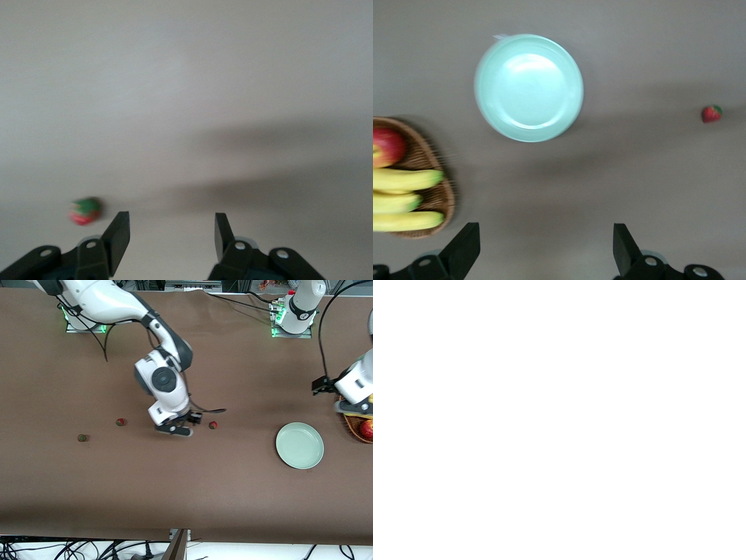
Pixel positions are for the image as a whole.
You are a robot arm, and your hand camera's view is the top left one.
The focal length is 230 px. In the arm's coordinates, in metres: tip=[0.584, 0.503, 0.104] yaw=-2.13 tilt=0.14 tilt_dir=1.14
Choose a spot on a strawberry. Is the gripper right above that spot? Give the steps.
Strawberry: at (85, 210)
Spot straight below the gripper: (189, 180)
Gap right in the picture ≈ -0.125 m
Gap up in the picture ≈ -0.037 m
Picture right, in the arm's axes = (cos(yaw), sin(yaw)) = (cos(-2.13), sin(-2.13)) = (-0.531, -0.848)
Picture up, in the arm's axes = (-sin(yaw), cos(yaw)) = (0.848, -0.531)
Move = gap right × picture right + gap up × picture up = -0.125 × (-0.531, -0.848) + (-0.037) × (0.848, -0.531) = (0.035, 0.126) m
Goal = tip + move = (0.584, 0.503) + (0.035, 0.126) = (0.619, 0.629) m
Distance to move = √(0.035² + 0.126²) = 0.131 m
Lined up (within 0.02 m)? 0.131 ≥ 0.02, so no
